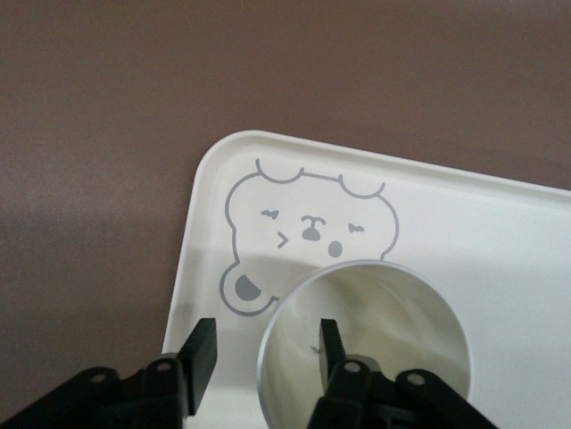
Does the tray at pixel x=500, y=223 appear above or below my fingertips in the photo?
above
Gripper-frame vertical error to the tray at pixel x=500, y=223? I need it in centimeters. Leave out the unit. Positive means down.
-5.4
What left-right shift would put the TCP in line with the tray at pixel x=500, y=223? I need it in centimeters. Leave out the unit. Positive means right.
14.2
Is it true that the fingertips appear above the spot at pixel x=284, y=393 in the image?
yes
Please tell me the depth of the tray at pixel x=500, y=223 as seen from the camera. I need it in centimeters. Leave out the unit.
21.3
